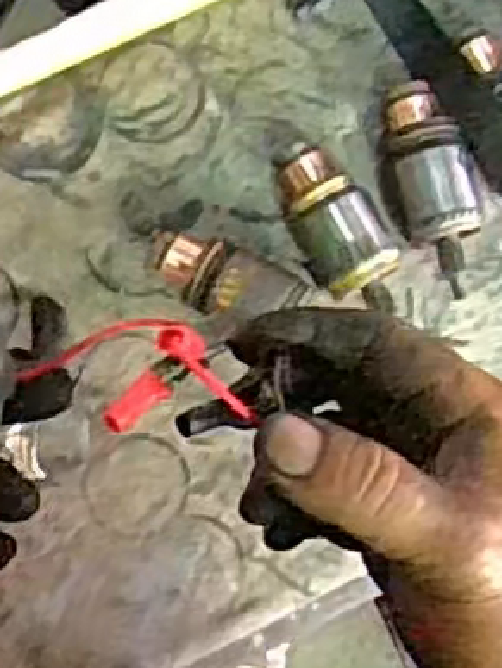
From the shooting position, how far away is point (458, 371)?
34.2cm

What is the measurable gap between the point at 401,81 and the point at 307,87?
6.1 centimetres

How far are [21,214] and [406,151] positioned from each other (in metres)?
0.249

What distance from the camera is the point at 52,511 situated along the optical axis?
2.449 feet

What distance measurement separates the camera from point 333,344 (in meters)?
0.348

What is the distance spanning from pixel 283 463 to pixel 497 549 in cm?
6.0

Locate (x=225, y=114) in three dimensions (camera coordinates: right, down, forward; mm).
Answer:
(-17, -144, 774)

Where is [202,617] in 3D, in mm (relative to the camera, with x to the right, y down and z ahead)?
(-31, 184, 743)

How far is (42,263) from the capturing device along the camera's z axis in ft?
2.496

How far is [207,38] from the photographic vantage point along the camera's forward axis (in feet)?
2.541

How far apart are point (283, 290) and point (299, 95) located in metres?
0.142

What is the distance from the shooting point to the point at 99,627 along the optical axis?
0.733 meters

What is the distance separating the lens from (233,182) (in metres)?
0.772

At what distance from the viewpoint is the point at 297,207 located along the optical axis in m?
0.731

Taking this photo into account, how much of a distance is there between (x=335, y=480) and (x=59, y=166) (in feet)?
1.682

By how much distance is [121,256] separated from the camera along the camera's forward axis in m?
0.759

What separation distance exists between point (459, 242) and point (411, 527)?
47.3 cm

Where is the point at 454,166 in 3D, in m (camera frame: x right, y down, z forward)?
(0.129, -0.105, 0.735)
